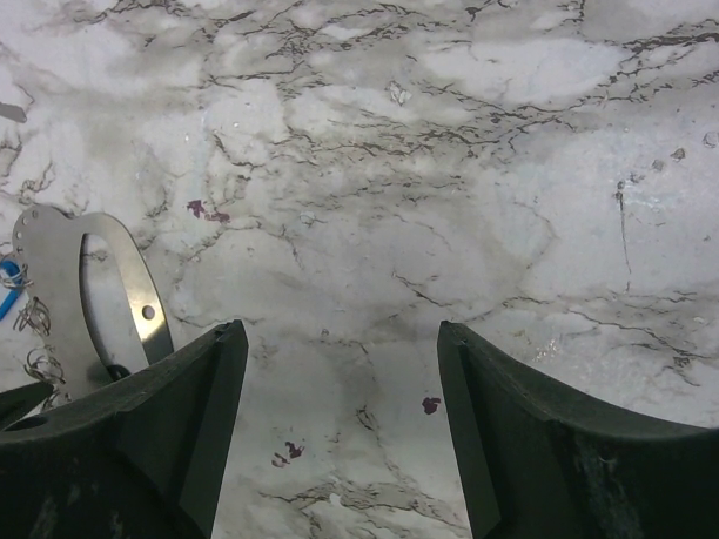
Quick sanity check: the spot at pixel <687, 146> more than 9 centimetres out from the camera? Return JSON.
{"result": true}
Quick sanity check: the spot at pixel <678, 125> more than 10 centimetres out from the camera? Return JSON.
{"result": true}
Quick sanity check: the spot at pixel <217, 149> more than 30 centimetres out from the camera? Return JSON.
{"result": false}
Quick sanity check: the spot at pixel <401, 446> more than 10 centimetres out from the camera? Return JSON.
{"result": true}
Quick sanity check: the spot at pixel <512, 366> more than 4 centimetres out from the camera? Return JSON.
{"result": true}
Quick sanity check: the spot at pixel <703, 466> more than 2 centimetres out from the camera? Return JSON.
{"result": true}
